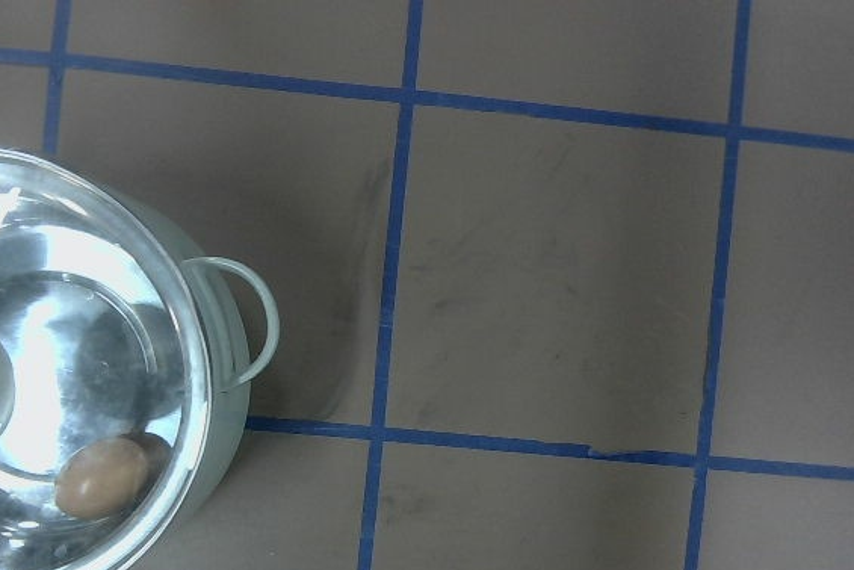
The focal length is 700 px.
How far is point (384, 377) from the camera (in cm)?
49.6
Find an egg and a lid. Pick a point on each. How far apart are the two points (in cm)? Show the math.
Egg: at (105, 477), depth ≈ 40.3 cm
Lid: at (6, 242), depth ≈ 41.1 cm
Offset across the image ≈ 15.0 cm
Depth offset = 41.1 - 40.3 = 0.8 cm
Distance = √(offset across the image² + depth offset²) = √(15.0² + 0.8²) = 15.0 cm
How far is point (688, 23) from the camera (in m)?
0.499
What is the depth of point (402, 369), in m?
0.497
